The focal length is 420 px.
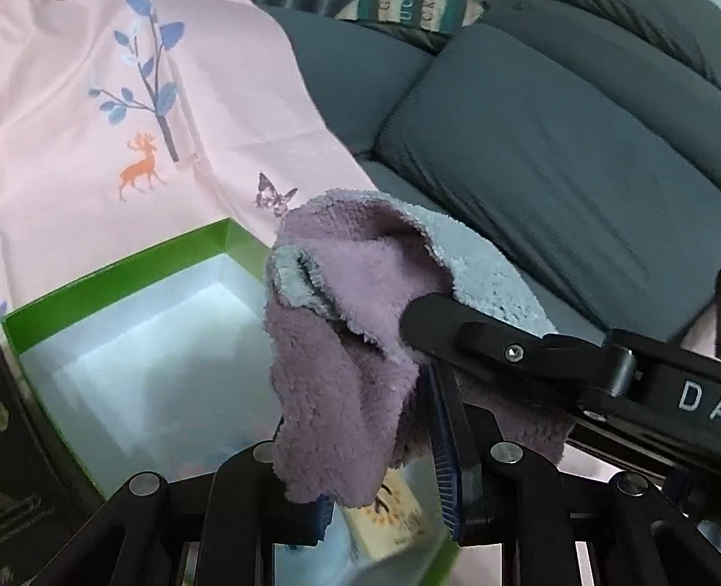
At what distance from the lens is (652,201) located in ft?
1.81

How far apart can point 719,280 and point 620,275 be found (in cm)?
47.3

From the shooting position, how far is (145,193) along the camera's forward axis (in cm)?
39.7

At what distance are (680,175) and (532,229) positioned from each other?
31.9 cm

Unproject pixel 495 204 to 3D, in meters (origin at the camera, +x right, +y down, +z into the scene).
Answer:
(0.213, -0.138, 0.627)

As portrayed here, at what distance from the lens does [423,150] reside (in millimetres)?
682

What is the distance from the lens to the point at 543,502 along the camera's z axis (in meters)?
0.06

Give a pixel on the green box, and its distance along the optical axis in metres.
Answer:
[74,296], 0.224 metres

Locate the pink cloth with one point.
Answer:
[20, 126]

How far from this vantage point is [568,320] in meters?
0.58

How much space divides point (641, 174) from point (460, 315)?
0.66 metres

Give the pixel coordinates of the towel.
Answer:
[338,331]

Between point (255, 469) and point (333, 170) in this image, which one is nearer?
point (255, 469)

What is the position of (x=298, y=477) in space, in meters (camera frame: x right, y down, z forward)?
(-0.013, 0.037, 0.079)

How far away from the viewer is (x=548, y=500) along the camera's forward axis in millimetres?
63

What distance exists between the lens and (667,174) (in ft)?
1.84

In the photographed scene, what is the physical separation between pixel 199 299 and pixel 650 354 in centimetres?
33.1

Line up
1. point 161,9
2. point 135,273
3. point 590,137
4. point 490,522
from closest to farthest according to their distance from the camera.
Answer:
point 490,522
point 135,273
point 161,9
point 590,137

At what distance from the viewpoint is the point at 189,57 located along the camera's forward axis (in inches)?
16.45

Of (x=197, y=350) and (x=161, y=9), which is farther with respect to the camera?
(x=161, y=9)
